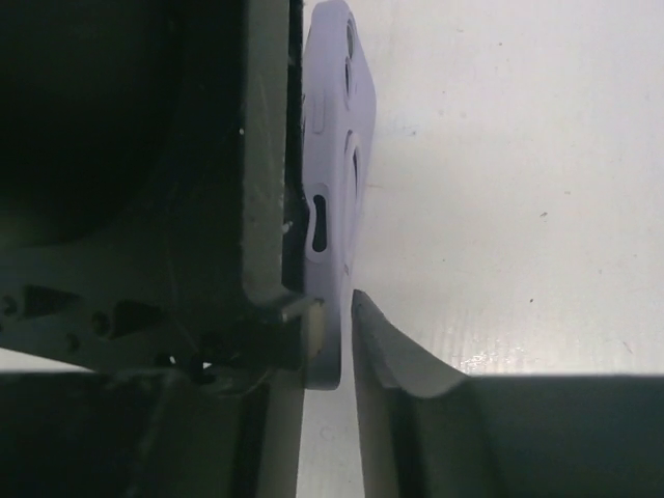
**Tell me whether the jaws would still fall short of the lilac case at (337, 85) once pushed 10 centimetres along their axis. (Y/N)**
N

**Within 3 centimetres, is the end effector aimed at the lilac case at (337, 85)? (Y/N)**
N

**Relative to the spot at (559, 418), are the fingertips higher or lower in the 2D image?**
higher

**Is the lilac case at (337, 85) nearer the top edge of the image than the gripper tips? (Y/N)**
Y

